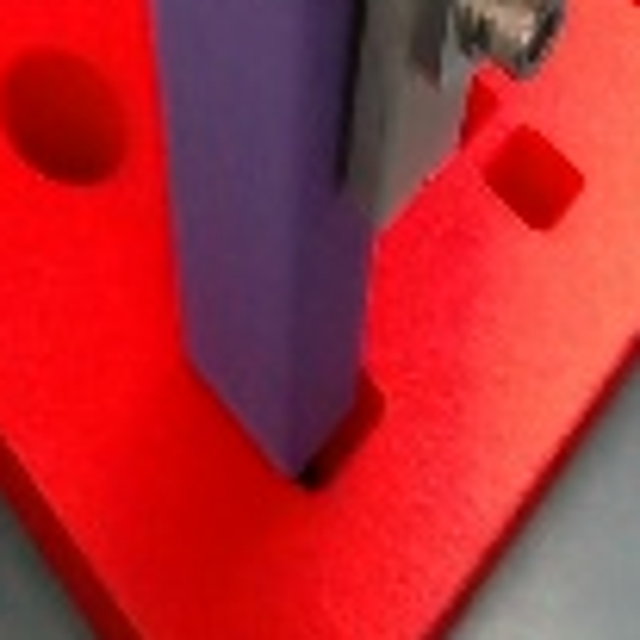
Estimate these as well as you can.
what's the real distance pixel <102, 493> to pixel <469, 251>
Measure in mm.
Roughly 90 millimeters in a straight line.
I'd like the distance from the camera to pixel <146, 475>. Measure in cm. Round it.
It's about 19 centimeters away.
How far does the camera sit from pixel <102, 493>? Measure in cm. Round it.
Pixel <102, 493> sits about 19 centimeters away.
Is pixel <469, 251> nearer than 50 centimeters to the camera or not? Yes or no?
yes
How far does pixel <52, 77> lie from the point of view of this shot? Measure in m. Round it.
That's 0.24 meters.
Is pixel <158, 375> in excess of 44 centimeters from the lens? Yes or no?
no
